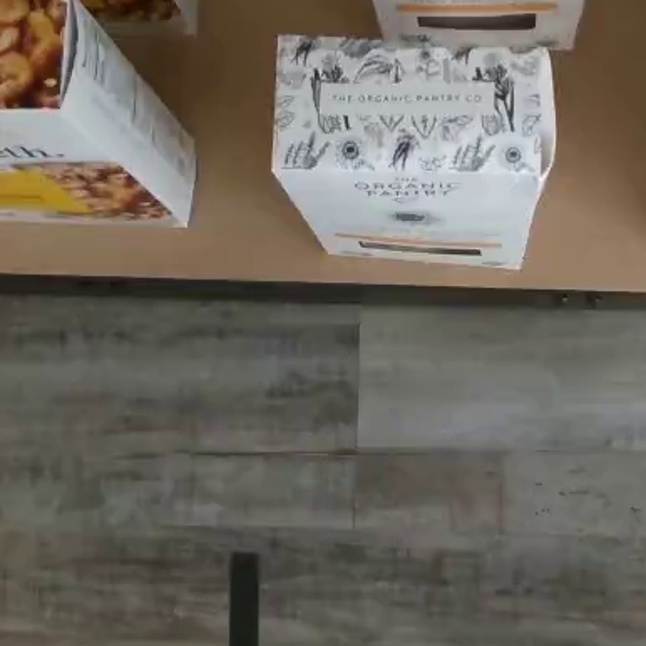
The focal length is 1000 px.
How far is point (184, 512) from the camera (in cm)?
66.9
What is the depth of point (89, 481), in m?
0.678
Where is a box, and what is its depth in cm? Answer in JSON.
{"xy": [415, 153], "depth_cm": 43.7}
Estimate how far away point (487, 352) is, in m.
0.675
